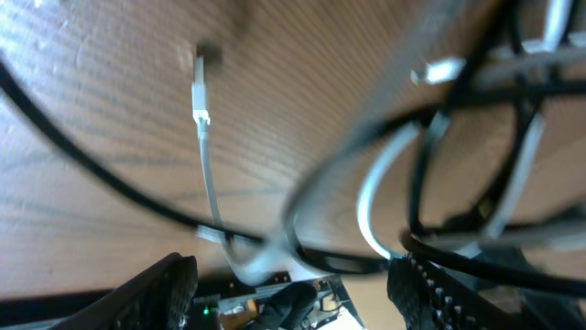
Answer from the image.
Guess how far the spot at pixel (x=490, y=136) is from the lens.
Options: 18 centimeters | 38 centimeters | 8 centimeters | 4 centimeters
38 centimeters
How far from the camera would you say the spot at pixel (x=264, y=176) is?
Options: 24 centimeters | 12 centimeters
24 centimeters
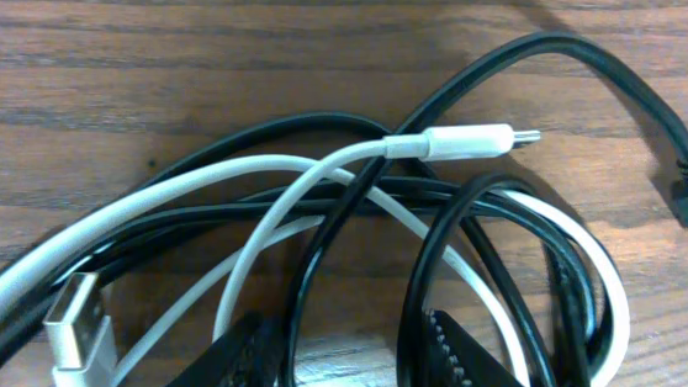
Guess how far the spot at pixel (x=332, y=30) is from the lens.
Options: 21 centimeters | 10 centimeters | 4 centimeters | 2 centimeters
10 centimeters
How far from the camera would you say the spot at pixel (x=461, y=369) is?
Options: 11 centimeters | 29 centimeters | 7 centimeters | 18 centimeters
7 centimeters
